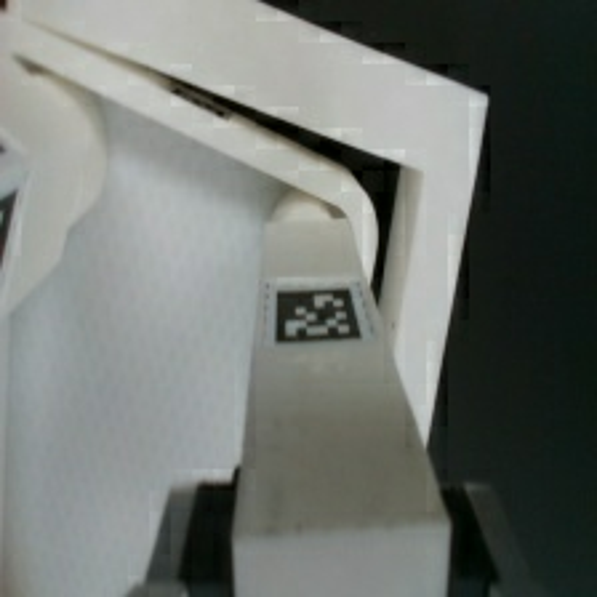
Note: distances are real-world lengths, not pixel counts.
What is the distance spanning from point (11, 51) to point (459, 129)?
0.16 m

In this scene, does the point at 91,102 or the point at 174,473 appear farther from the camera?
the point at 174,473

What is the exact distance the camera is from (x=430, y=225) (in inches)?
6.46

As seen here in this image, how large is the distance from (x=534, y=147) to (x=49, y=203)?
0.19m

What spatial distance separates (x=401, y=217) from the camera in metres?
0.18

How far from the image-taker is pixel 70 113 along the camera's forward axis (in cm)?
14.9

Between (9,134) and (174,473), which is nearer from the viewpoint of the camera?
(9,134)

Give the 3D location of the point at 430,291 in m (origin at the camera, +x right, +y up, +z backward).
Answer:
(0.051, 0.000, -0.169)

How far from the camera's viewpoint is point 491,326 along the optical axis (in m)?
0.20

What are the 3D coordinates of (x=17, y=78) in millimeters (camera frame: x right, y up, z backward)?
(-94, 40, -138)

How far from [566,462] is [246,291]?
0.567 feet

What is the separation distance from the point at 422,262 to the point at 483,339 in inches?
2.32

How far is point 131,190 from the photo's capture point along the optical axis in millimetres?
181

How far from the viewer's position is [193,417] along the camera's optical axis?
0.20m

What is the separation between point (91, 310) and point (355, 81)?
0.13 meters

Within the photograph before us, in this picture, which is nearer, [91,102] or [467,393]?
[91,102]

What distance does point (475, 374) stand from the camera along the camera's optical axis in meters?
0.21

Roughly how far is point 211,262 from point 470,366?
0.418 ft

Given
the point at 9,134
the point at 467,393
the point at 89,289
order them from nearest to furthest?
the point at 9,134
the point at 89,289
the point at 467,393

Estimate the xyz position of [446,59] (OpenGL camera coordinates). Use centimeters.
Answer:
(6.2, 5.6, -18.1)

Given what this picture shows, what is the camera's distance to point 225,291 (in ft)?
0.63

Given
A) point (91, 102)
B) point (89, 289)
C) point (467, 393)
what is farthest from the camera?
point (467, 393)

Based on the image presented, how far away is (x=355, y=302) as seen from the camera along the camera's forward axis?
10.3 centimetres
